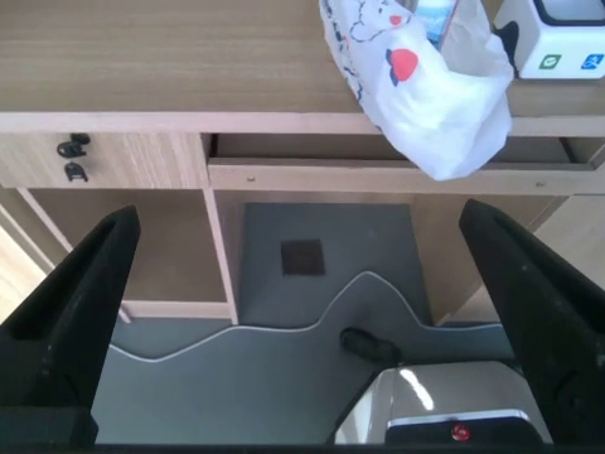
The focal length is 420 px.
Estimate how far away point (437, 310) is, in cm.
100.4
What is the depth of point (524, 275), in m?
0.099
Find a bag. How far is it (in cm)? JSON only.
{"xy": [429, 93], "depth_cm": 33.1}
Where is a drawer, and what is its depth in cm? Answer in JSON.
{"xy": [151, 162], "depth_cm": 52.3}
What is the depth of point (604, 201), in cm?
56.8
